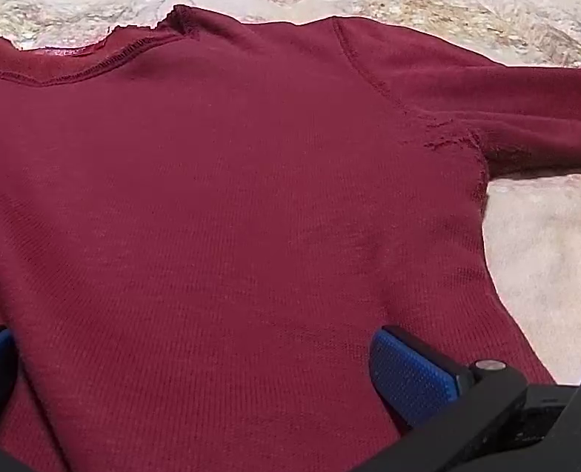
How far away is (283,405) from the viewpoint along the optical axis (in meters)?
0.119

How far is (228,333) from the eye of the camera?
5.32 inches

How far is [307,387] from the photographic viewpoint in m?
0.124

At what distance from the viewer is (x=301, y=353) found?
132mm

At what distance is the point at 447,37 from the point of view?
1.282 feet

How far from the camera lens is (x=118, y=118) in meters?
0.231

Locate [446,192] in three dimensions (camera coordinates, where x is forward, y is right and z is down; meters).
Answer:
(0.179, 0.053, -0.014)

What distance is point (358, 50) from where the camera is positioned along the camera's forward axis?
1.007 ft

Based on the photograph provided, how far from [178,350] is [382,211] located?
0.255 feet

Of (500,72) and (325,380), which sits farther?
(500,72)

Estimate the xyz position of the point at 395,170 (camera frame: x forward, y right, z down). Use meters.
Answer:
(0.190, 0.037, -0.023)

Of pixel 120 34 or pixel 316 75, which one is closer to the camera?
pixel 316 75

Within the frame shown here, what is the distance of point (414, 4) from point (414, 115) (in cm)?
26.8

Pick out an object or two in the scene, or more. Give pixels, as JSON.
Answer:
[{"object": "dark red long-sleeved knit sweater", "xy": [188, 208]}]

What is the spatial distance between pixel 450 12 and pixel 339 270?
38.6cm

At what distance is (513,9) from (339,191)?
42.2 cm

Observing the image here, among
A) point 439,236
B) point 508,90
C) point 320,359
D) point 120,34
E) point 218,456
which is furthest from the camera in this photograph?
point 120,34

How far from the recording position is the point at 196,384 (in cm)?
12.2
